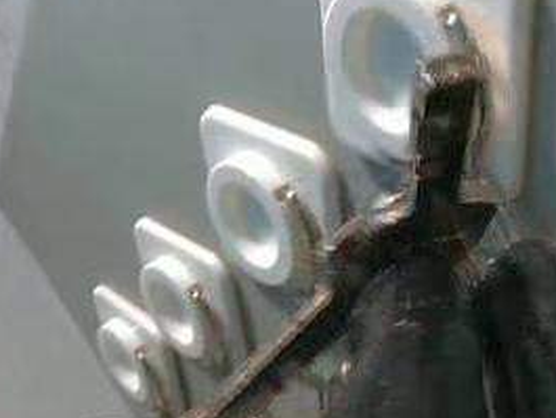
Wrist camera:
Which one is farther, camera-wise: the point at column 162, row 166 or the point at column 257, row 374?

The point at column 162, row 166

Out of the point at column 552, row 154 and the point at column 502, row 263, which is closer in?

The point at column 502, row 263

Estimate the distance that separates the point at column 286, row 267 and the point at column 143, row 274. I need it in centimetres.

7.0 cm

Which is the closer of the two, the point at column 286, row 267 or the point at column 143, row 274?

The point at column 286, row 267

